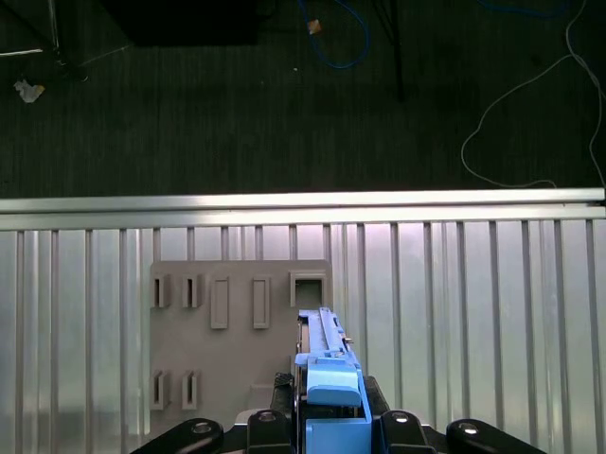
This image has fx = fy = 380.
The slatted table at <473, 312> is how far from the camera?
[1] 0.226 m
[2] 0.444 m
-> 2
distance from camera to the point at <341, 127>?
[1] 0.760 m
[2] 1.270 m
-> 2
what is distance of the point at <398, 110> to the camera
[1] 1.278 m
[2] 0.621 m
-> 1
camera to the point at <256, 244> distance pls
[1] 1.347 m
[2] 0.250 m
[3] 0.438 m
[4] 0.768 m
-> 3
